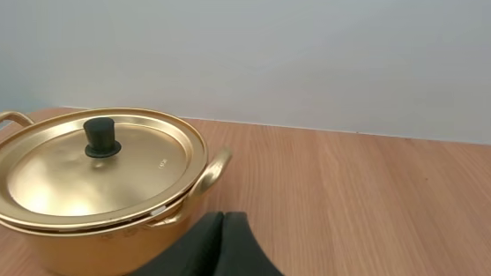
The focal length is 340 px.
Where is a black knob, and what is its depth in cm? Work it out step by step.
Position in the image: (101, 138)
Endpoints: (100, 117), (103, 157)
Apparent size = sqrt((103 - 100)^2 + (157 - 117)^2) = 40 px
Real size ≈ 3.2 cm
Distance from the camera = focal length * real size / apparent size = 340 * 3.2 / 40 = 27.2 cm
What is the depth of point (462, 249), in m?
0.314
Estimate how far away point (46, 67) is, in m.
0.479
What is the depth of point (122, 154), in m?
0.271
